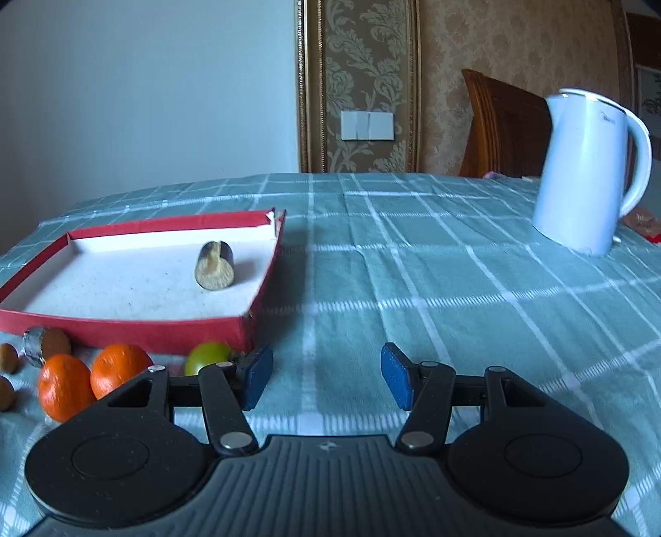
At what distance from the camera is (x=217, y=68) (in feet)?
2.308

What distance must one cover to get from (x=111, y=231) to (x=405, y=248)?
0.366m

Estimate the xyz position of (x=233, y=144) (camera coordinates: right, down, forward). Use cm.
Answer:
(-27.9, -38.7, 83.3)

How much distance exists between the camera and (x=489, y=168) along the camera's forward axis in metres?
0.940

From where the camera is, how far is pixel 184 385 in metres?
0.084

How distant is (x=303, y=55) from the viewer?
687 millimetres

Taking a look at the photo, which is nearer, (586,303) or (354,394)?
(354,394)

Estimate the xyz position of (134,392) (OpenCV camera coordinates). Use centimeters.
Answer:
(-5.6, 3.4, 7.2)

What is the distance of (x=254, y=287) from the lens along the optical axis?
0.862 feet

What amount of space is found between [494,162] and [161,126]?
110.2 centimetres

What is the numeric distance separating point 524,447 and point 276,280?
9.74 inches

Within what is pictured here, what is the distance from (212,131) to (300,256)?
2.282ft

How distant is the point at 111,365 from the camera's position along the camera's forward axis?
0.136 m

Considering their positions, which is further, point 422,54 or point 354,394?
point 422,54

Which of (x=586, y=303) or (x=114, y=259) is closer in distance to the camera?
(x=586, y=303)

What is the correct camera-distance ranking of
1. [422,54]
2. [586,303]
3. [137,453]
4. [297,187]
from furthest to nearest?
[422,54] > [297,187] > [586,303] > [137,453]

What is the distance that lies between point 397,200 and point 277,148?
0.549 meters

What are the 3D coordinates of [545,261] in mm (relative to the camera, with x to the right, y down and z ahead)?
(263, -16, 306)

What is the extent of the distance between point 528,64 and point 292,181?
1315 mm

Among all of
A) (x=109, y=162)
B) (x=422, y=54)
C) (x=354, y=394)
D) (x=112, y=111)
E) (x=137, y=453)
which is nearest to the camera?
(x=137, y=453)

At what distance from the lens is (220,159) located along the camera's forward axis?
842mm

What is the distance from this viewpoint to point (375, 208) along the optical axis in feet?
1.454

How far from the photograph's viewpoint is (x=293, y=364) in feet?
0.618
